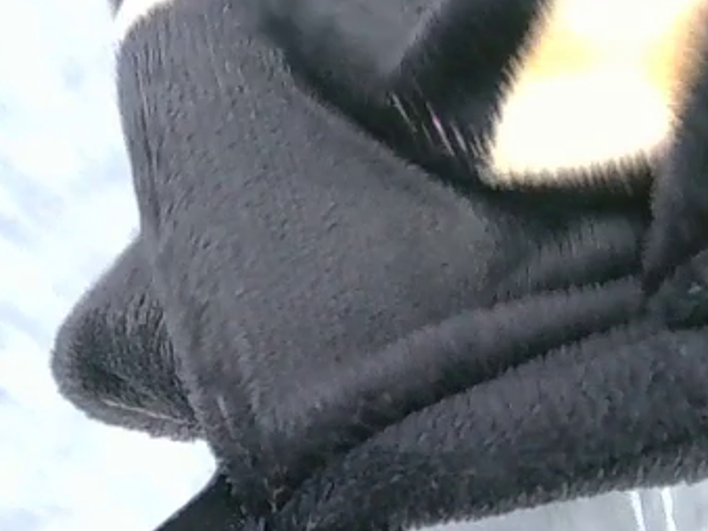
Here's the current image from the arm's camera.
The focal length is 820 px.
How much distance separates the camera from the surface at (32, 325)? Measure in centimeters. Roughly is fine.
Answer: About 34 centimeters.
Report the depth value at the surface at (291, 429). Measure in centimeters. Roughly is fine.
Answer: About 11 centimeters.
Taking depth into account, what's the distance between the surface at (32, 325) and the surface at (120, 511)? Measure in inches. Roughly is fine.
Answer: About 3 inches.
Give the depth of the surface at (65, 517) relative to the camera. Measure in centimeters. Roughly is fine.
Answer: About 33 centimeters.
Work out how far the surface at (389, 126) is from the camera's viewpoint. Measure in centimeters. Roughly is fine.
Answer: About 18 centimeters.
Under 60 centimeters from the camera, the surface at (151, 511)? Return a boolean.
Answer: True
